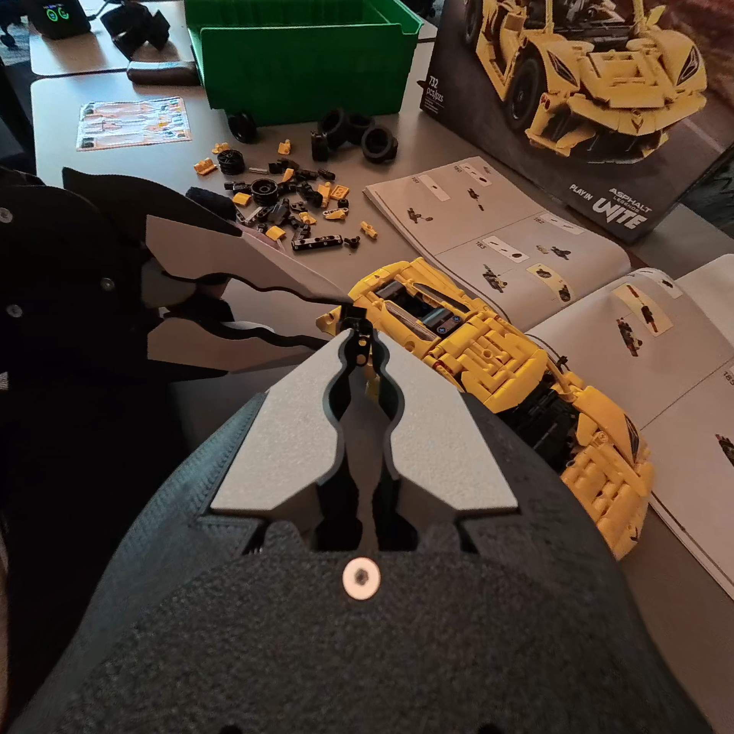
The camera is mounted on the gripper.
**Quick one: depth of point (210, 187) in metres? Leave out the unit.**
0.372

**How far back is point (581, 249) relative to point (172, 321), as seen by the camera in metres? Leave out the unit.**
0.186

**Along the viewing direction, how far away is point (346, 123) in metres? Leave out the unit.**
0.410

**Estimate the camera's range to point (9, 525). I need it in metres. Leave out the unit.**
0.180

**Depth to point (325, 418), please. I need it in metres. Leave out the unit.**
0.086

**Depth reading at point (124, 239) in metres? Leave out the unit.**
0.141

